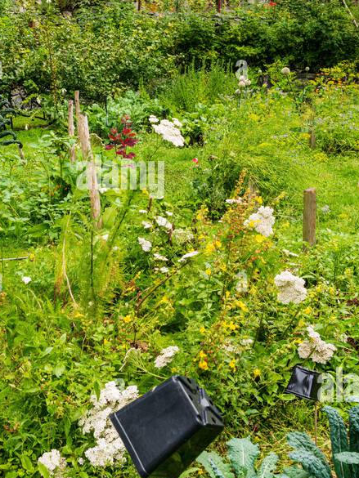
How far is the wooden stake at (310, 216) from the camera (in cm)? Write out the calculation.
Edges: (309, 187), (309, 245)
True size ≈ 34.6 cm
Size in pixels = 245 - 187 = 58 px
Focal length ≈ 690 px
Depth = focal length * true size / size in pixels = 690 * 34.6 / 58 = 411.6 cm
